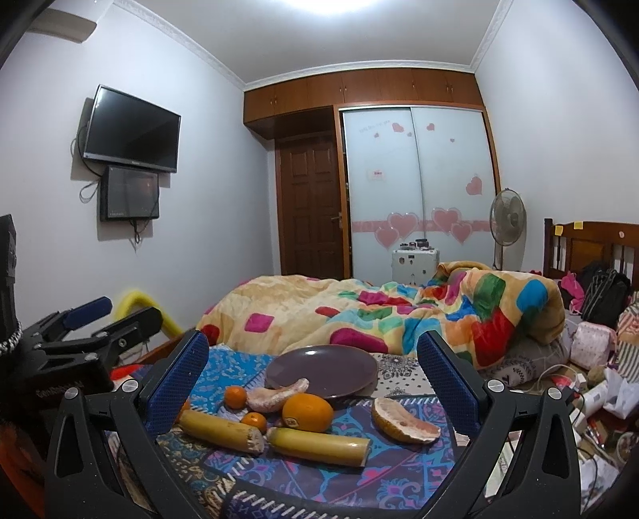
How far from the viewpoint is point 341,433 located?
10.02 inches

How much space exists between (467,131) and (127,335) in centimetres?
262.4

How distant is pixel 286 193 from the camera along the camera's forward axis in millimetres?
2978

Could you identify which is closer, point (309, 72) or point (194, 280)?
point (194, 280)

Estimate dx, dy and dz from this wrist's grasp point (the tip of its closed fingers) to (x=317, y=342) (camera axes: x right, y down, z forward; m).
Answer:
(0.013, 0.169, 0.501)

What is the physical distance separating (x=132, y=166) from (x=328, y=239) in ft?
7.336

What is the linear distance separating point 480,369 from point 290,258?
269.4 cm

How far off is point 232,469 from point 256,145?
3052mm

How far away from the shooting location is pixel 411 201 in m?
2.050

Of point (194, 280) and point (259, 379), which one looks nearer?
point (259, 379)

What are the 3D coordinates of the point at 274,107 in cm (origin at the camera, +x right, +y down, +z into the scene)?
(-39.7, -166.3, 221.0)

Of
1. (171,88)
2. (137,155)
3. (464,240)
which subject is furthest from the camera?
(464,240)

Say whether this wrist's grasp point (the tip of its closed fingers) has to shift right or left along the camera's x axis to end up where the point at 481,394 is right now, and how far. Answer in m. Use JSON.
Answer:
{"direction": "right", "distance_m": 0.055}

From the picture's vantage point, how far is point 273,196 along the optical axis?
9.917ft

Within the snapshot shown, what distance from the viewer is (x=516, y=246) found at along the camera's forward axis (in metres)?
1.480

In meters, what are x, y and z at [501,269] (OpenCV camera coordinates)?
(1.644, 0.042, 1.684)

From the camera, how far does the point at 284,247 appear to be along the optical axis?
308.1 cm

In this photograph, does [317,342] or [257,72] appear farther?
[257,72]

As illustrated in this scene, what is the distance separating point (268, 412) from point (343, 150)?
2.258m

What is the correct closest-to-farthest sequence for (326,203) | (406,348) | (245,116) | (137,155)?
1. (406,348)
2. (137,155)
3. (245,116)
4. (326,203)

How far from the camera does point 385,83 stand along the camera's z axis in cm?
186.9

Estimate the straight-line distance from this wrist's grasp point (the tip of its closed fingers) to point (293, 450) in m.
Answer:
0.181

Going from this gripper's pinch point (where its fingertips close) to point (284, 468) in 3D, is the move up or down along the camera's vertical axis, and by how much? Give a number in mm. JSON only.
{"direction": "down", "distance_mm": 181}

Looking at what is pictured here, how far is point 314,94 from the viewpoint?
2.079 meters

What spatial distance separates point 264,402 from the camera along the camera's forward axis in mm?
299

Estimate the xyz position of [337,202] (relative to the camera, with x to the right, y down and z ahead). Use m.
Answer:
(0.293, -0.721, 2.811)

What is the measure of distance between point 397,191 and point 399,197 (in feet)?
0.216
